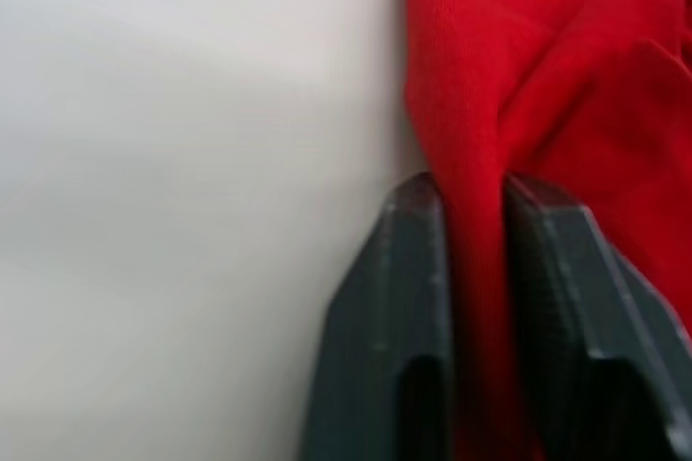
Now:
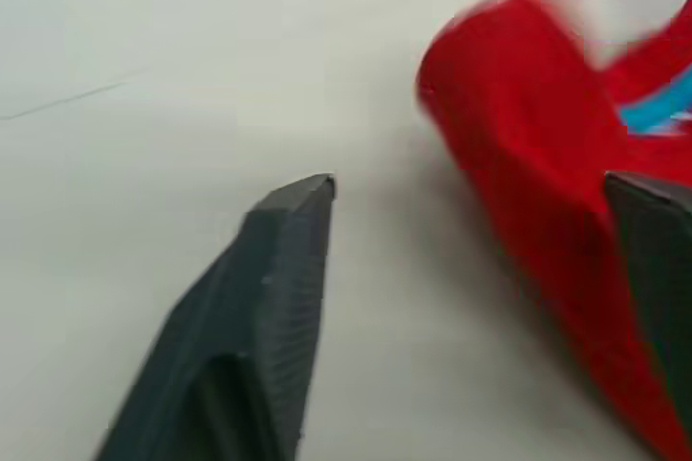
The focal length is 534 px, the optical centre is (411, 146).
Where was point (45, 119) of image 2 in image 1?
out of view
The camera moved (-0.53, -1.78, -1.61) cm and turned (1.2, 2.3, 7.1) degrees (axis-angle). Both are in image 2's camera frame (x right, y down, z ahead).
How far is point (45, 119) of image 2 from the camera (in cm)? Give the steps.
In image 1: out of view, so can't triangulate
Depth by eye ~ 13.5 cm
